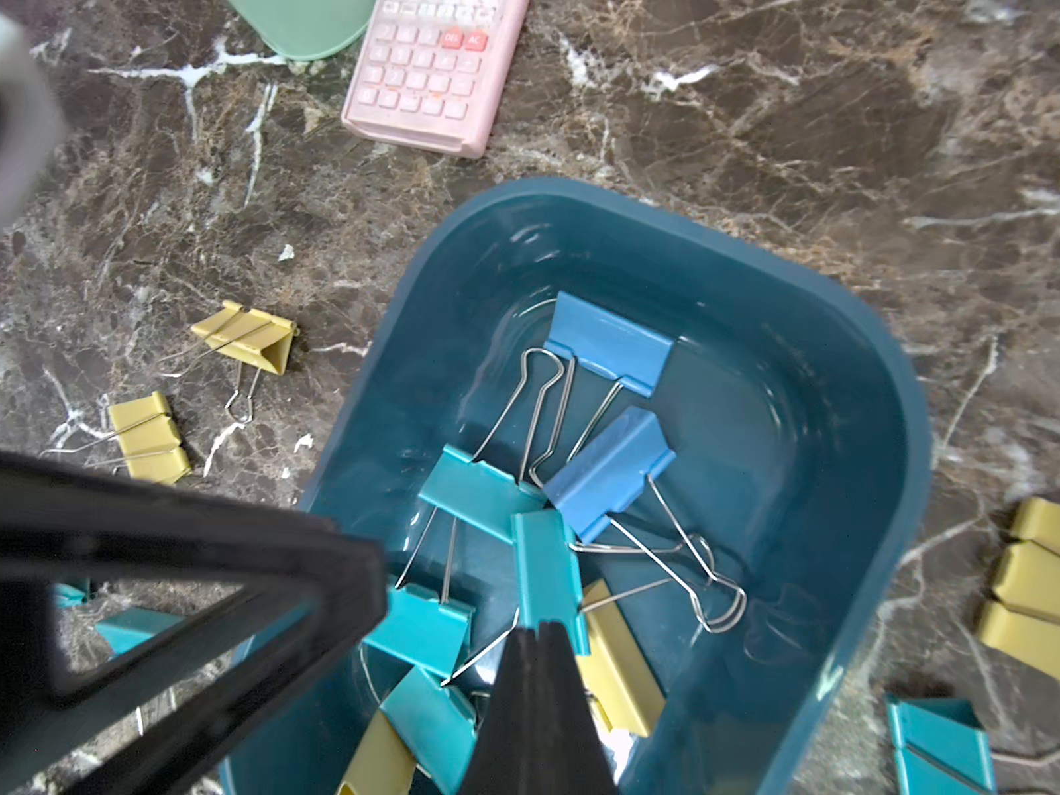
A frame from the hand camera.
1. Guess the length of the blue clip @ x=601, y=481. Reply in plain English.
Around 5.1 centimeters long.
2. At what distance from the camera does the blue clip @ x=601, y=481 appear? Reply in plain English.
About 17.6 centimeters from the camera.
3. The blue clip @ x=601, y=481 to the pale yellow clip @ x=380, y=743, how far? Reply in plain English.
Around 14.2 centimeters.
